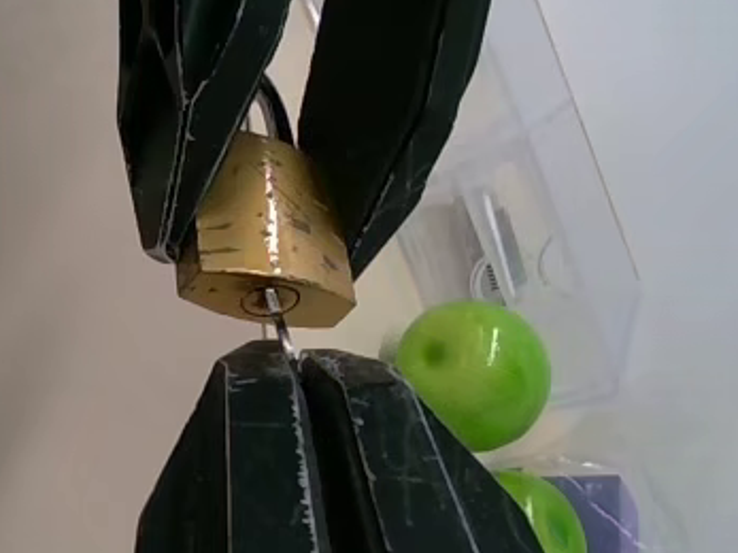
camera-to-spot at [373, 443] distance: 0.071 m
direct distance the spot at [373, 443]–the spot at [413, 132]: 0.069 m
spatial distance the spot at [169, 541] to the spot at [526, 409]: 0.342 m
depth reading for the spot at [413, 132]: 0.129 m
